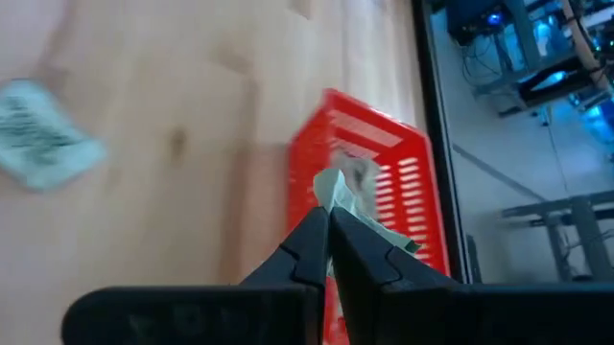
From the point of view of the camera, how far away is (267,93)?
0.24 metres

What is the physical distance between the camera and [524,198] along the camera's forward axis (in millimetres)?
2935

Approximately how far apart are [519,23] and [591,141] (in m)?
2.42

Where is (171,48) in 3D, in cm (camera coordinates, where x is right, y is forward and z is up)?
(-8.5, 19.8, 7.9)

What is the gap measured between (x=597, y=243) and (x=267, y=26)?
286.8cm

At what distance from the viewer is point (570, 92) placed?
2.92 metres

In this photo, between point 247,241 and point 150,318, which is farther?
point 247,241

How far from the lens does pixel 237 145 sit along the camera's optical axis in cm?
20.9

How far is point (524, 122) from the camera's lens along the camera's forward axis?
11.648 feet

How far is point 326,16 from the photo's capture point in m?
0.32

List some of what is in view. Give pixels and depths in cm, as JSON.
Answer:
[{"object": "red basket", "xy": [403, 177], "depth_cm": 26.0}]

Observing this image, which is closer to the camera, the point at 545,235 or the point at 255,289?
the point at 255,289

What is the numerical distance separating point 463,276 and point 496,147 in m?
3.05

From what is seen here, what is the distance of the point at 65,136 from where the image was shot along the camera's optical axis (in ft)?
0.48

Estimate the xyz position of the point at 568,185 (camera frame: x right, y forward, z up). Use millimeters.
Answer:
(3028, 3545, -161)

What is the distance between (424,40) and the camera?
0.43 metres

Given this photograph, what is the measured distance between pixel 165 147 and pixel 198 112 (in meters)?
0.03

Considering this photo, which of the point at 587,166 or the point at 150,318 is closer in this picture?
the point at 150,318
